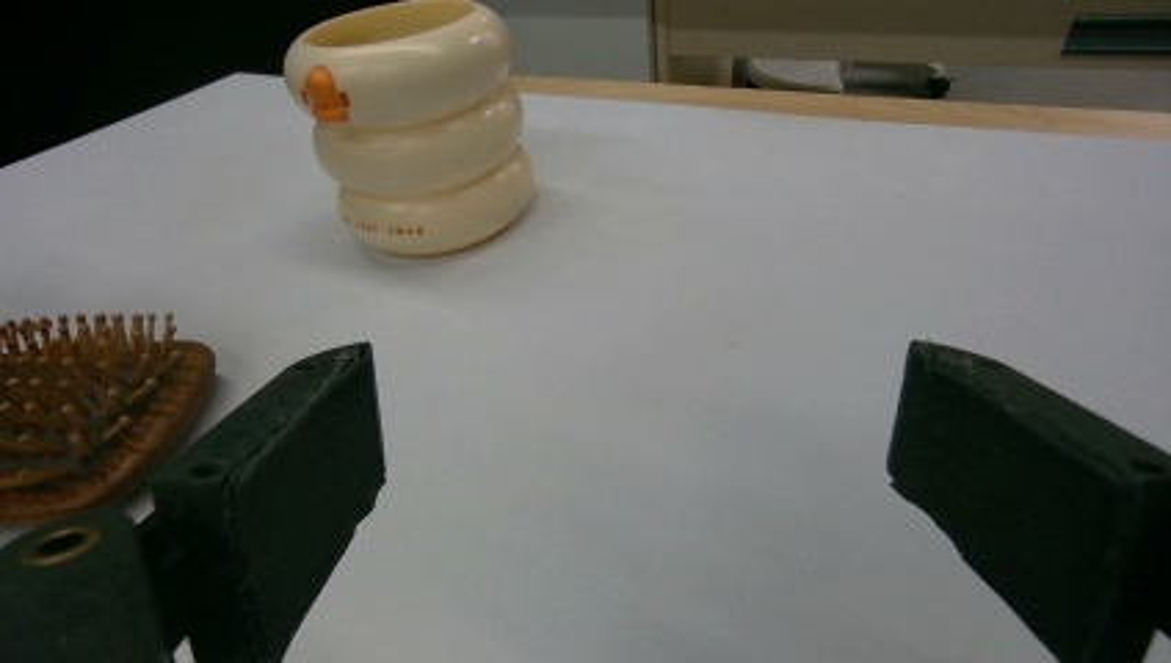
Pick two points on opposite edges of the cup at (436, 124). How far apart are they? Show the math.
Real span ≈ 9.8 cm
Edge pixels: (315, 147), (521, 109)
Span in the image = √((521 - 315)² + (147 - 109)²) = 209 px
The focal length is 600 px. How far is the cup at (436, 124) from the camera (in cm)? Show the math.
Depth = focal length × real span / span in the image = 600 × 9.8 / 209 = 28.1 cm
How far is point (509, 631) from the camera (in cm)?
15.6
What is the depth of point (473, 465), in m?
0.199
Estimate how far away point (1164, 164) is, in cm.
28.6
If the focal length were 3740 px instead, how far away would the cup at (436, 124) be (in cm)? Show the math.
Depth = focal length × real span / span in the image = 3740 × 9.8 / 209 = 175.4 cm
